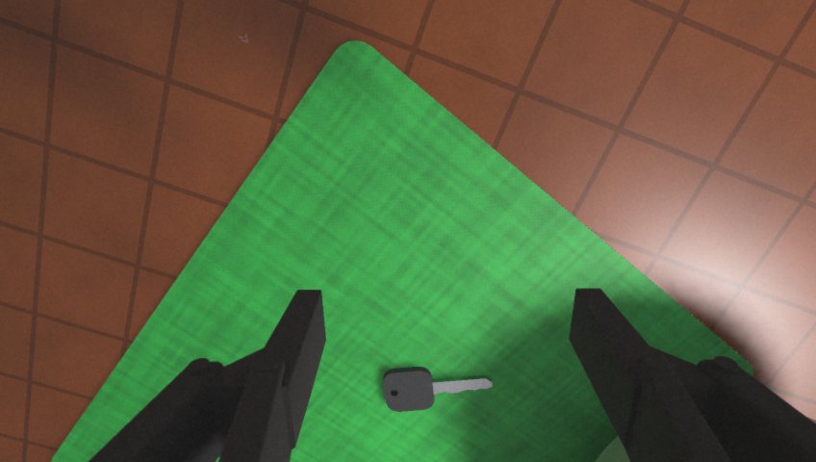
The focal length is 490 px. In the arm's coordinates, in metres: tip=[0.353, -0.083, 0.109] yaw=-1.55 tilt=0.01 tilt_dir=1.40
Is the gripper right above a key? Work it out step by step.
Key: pixel (423, 388)
Going straight down, the gripper lands at: (438, 220)
Offset right in the picture ≈ -0.006 m
Offset up in the picture ≈ -0.091 m
Picture right, in the arm's axes = (cos(yaw), sin(yaw)) = (cos(-1.55), sin(-1.55)) = (0.021, -1.000)
Picture up, in the arm's axes = (-sin(yaw), cos(yaw)) = (1.000, 0.021)
Move = offset right × picture right + offset up × picture up = -0.006 × (0.021, -1.000) + (-0.091) × (1.000, 0.021) = (-0.091, 0.004) m
Target = tip + move = (0.353, -0.083) + (-0.091, 0.004) = (0.262, -0.079) m
Distance to move = √((-0.091)² + 0.004²) = 0.091 m
Lined up (within 0.02 m)? 0.091 ≥ 0.02, so no
